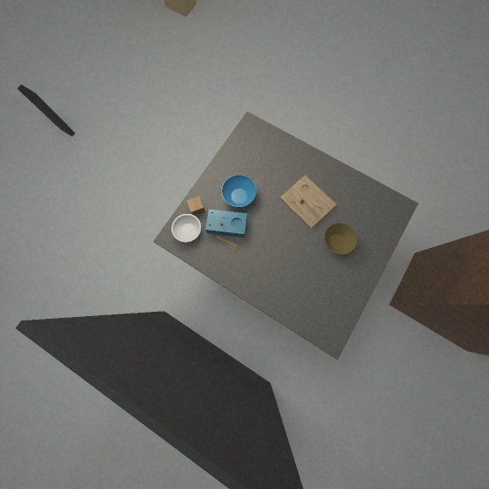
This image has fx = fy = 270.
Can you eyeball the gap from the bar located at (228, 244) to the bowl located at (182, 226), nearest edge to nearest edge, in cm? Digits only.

5.8

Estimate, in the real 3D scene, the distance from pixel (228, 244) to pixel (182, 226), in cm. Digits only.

18.5

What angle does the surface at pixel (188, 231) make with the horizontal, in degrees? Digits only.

1

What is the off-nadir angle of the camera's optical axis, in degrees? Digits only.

13

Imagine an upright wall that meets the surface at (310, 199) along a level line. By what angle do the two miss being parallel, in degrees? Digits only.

90

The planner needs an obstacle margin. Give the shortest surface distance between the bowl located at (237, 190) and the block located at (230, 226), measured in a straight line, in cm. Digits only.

1.9

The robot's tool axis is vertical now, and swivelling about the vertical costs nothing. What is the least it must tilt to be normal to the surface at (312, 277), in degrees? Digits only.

0

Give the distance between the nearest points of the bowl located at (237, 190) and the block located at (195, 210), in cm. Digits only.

7.7

